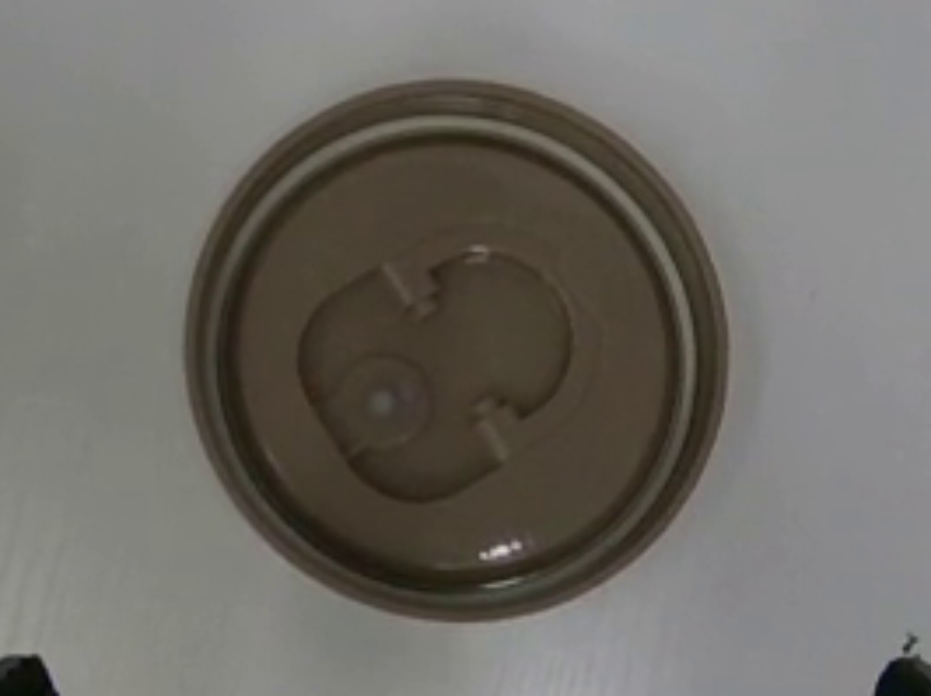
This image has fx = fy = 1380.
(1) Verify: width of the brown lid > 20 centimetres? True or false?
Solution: false
